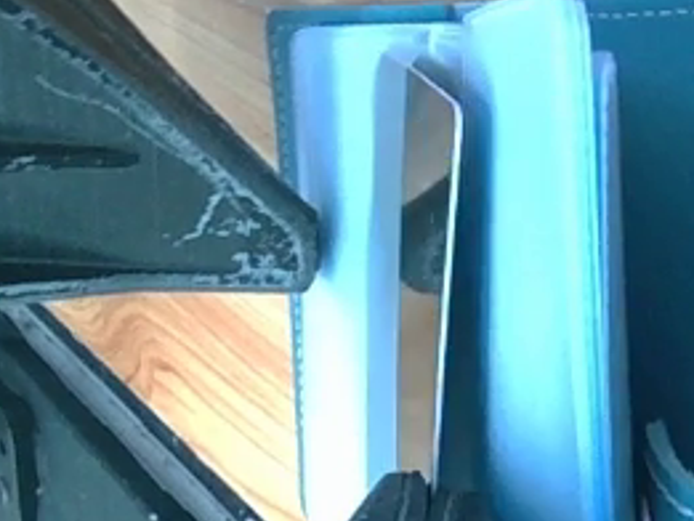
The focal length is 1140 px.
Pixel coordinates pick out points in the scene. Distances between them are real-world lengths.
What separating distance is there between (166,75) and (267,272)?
0.037m

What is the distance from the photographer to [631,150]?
0.421 ft

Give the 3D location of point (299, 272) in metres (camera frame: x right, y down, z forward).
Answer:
(-0.008, 0.003, 0.203)

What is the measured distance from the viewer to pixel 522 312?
12.8cm

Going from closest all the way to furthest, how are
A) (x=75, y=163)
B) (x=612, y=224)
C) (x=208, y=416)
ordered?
(x=612, y=224)
(x=75, y=163)
(x=208, y=416)

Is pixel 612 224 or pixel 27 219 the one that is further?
pixel 27 219

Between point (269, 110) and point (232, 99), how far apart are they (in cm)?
1.5

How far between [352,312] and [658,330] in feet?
0.269

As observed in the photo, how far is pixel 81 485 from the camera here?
1.232 ft

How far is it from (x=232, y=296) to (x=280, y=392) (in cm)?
2.6

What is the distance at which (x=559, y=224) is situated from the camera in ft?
0.382

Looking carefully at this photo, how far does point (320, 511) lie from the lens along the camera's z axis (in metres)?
0.226

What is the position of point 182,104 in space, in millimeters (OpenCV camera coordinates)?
(-26, -25, 193)

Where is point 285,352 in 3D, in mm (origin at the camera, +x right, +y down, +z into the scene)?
(-12, 20, 248)

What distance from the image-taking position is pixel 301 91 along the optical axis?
211 mm

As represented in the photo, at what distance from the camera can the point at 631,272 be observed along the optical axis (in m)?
0.129

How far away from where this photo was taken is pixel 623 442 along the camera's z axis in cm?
11.2

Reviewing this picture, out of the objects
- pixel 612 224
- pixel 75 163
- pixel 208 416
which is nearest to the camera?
pixel 612 224

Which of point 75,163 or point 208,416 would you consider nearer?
point 75,163

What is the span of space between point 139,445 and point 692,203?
0.863 feet

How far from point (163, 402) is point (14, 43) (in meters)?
0.140

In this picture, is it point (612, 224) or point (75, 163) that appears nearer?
point (612, 224)

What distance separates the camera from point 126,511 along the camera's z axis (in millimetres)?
347
